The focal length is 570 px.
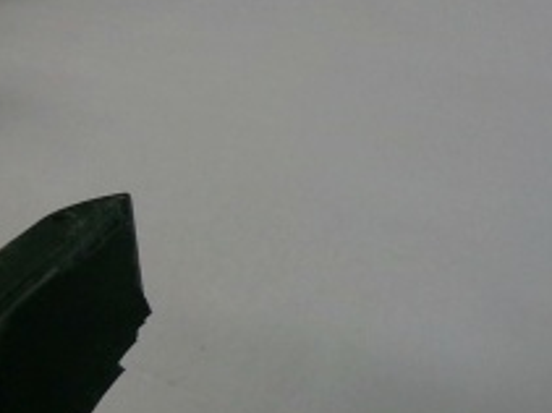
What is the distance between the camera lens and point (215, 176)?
0.222 meters

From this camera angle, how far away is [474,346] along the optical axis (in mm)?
150

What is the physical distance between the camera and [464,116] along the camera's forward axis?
0.724 ft

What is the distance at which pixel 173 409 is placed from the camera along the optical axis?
15.7 cm

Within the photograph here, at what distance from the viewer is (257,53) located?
11.20 inches

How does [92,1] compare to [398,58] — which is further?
[92,1]

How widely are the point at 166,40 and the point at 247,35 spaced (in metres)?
0.044

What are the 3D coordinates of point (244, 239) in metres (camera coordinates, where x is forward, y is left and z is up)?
(0.195, 0.010, -0.011)

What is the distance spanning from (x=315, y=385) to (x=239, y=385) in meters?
0.020

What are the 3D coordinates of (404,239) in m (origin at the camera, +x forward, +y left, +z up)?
(0.182, -0.042, -0.011)

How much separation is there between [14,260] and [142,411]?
0.097 m

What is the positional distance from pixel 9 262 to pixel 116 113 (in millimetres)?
201

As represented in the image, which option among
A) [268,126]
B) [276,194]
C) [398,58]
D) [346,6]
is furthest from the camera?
[346,6]

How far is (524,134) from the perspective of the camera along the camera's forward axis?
0.206 meters

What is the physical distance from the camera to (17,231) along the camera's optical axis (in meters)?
0.220

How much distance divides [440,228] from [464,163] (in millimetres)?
33

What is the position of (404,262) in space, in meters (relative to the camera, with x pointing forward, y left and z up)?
(0.175, -0.040, -0.018)

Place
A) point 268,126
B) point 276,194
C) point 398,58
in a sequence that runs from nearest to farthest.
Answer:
1. point 276,194
2. point 268,126
3. point 398,58

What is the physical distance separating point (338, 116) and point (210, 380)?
121 mm

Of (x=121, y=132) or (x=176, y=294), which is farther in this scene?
(x=121, y=132)

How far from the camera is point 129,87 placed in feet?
0.921

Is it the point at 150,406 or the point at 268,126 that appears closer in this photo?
the point at 150,406

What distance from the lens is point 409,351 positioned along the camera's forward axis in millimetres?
154
